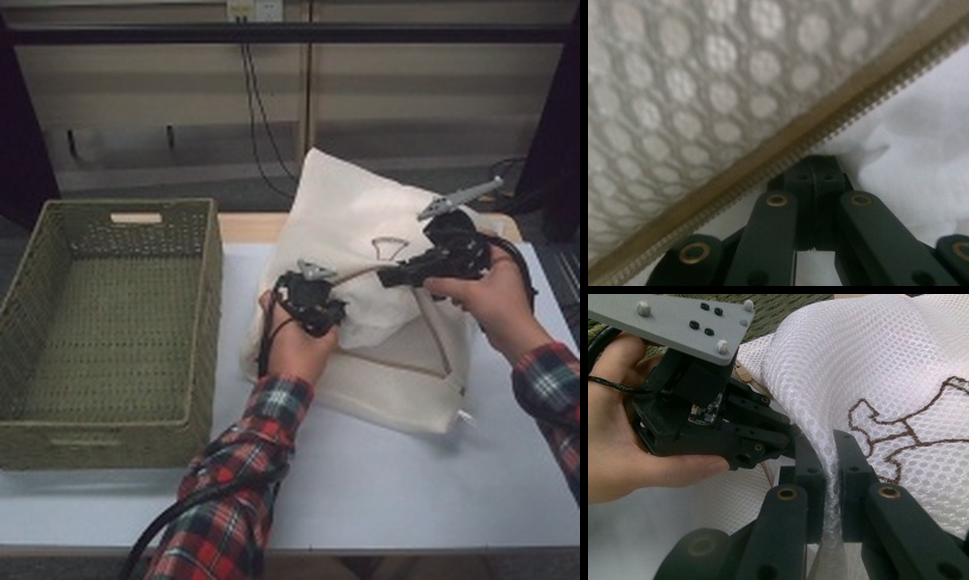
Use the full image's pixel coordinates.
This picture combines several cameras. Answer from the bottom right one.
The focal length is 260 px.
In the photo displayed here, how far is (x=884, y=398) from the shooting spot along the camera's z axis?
0.624 feet

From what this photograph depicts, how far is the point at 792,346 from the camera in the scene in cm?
14.0

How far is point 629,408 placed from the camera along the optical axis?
6.59 inches

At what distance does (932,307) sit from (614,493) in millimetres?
301

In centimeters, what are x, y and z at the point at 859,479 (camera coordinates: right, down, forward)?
(2.5, 1.3, 7.8)

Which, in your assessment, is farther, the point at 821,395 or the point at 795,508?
the point at 821,395

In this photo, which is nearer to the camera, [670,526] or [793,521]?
[793,521]

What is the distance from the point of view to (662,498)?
0.273 metres

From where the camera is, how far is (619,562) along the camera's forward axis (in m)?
0.250

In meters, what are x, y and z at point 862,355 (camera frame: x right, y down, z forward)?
(0.063, -0.061, 0.188)

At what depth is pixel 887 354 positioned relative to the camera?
19.7cm

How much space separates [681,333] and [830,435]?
7.8cm

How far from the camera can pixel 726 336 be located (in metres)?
0.129

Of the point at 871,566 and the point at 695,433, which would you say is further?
the point at 695,433

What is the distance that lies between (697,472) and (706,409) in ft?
0.127

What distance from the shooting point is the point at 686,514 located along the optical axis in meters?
0.257

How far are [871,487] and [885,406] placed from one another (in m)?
0.133
